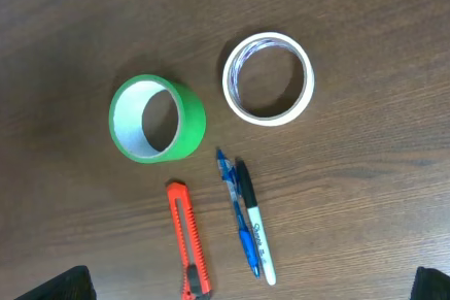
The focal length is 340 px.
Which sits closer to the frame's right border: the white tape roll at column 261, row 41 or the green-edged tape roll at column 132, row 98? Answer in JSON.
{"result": "the white tape roll"}

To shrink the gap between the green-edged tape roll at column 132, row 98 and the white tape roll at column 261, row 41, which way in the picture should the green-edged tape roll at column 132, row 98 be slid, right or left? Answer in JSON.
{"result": "right"}

